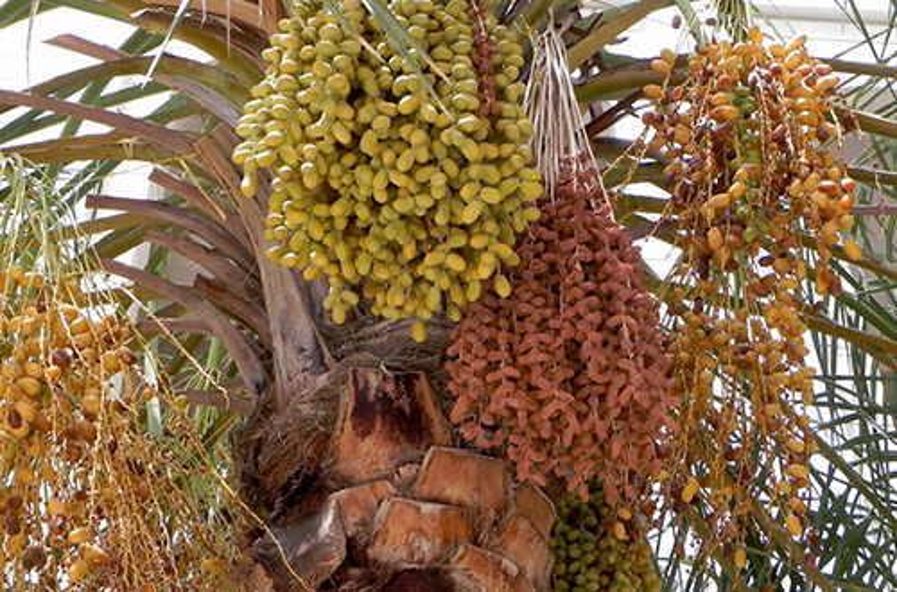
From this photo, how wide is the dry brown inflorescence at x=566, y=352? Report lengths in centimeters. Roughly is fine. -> approximately 29 centimeters
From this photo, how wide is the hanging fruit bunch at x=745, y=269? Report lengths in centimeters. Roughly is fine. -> approximately 25 centimeters
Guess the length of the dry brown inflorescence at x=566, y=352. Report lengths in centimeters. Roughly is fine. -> approximately 42 centimeters
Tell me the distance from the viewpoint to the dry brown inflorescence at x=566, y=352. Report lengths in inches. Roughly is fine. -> approximately 101 inches
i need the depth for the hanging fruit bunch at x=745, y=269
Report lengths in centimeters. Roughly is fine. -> approximately 274 centimeters
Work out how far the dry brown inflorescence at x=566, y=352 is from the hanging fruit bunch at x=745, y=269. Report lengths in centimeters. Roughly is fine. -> approximately 34 centimeters
